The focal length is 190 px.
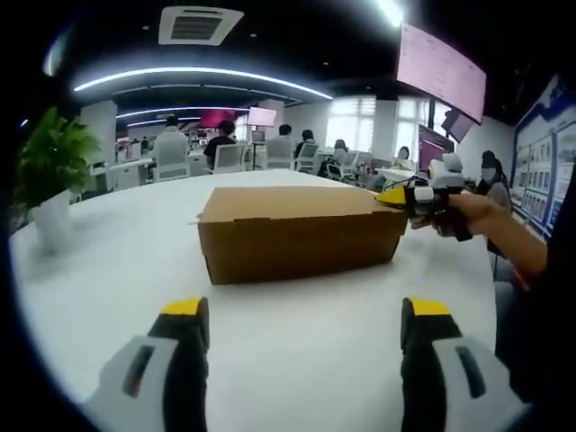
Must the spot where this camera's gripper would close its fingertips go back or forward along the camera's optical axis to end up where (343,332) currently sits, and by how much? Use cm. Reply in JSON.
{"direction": "forward", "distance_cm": 4.3}

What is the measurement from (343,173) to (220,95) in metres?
4.321

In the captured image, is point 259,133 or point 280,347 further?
point 259,133

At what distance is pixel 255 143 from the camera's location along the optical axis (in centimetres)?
327.1

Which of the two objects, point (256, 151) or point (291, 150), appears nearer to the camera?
point (291, 150)

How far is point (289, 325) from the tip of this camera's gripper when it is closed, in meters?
0.079

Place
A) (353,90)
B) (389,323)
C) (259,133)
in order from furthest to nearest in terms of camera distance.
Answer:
(353,90) > (259,133) > (389,323)

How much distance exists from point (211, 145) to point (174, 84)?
2.955 m

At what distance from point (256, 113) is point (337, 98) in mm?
3122

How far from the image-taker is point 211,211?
0.684 ft

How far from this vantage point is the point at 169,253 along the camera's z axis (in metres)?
0.255

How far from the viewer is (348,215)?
0.748ft

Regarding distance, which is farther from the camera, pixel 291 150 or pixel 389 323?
pixel 291 150

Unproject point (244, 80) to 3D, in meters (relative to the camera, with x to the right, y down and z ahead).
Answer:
(-1.446, -3.468, 3.707)

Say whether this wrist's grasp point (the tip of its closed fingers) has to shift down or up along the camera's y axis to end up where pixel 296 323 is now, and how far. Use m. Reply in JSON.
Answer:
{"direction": "down", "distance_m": 0.060}

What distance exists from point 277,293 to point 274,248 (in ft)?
0.186

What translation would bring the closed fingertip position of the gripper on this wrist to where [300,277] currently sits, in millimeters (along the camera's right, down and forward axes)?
(1, 30, 124)

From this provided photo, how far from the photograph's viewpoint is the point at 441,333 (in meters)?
0.057

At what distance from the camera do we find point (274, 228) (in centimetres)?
20.5

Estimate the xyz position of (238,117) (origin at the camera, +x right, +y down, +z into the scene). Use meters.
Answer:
(-2.028, -3.250, 5.287)

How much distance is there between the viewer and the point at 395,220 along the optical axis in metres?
0.259

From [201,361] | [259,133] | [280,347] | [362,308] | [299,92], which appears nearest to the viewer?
[201,361]

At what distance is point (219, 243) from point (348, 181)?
3792mm

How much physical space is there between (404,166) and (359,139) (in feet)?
6.138

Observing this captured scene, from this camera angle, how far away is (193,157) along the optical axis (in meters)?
2.305

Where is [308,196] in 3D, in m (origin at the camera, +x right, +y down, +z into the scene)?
(0.010, -0.033, 0.294)

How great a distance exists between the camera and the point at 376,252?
0.275 meters
